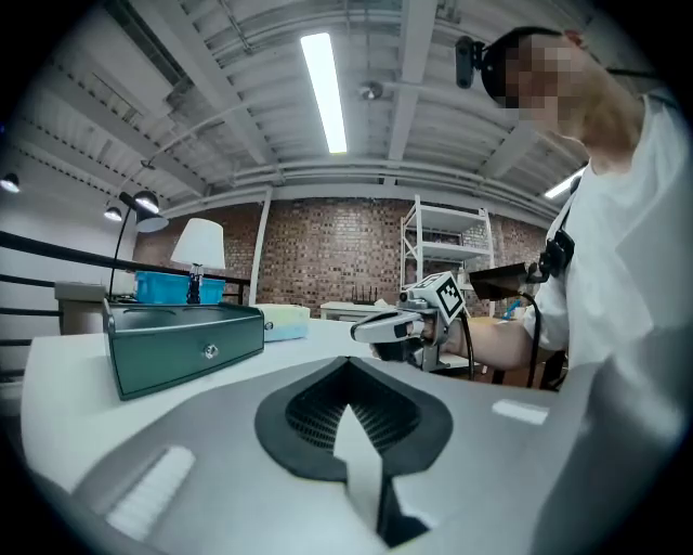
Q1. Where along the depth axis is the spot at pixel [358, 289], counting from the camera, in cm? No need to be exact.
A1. The spot at pixel [358, 289] sits about 216 cm away.

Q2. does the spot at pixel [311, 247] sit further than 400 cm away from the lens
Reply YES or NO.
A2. NO

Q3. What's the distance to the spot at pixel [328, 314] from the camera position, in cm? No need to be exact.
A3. Somewhere near 148 cm.

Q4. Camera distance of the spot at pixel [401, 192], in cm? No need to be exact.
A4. I'd estimate 227 cm.

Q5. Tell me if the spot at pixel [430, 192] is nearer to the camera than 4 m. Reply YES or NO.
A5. YES

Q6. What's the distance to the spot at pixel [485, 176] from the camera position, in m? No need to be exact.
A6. Its depth is about 1.75 m.

